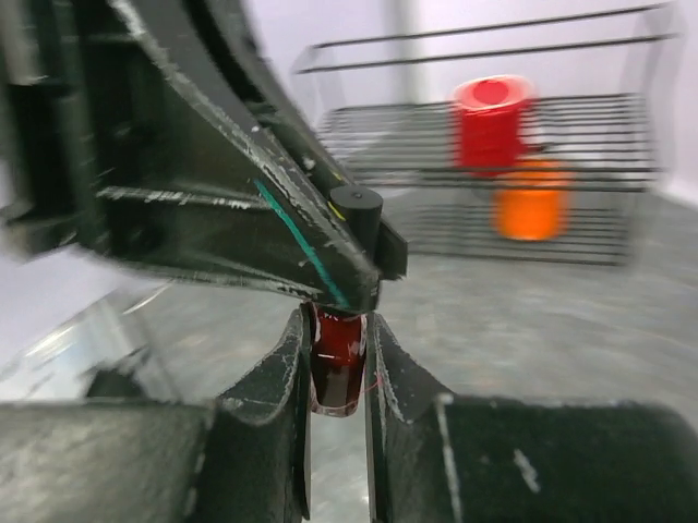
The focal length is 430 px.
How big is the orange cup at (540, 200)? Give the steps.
True size ≈ 10.4 cm
Endpoints: (495, 196), (568, 203)
Size in pixels = sqrt((568 - 495)^2 + (203 - 196)^2) = 73 px
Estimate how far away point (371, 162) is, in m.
0.79
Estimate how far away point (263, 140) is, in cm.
10.6
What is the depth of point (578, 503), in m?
0.03
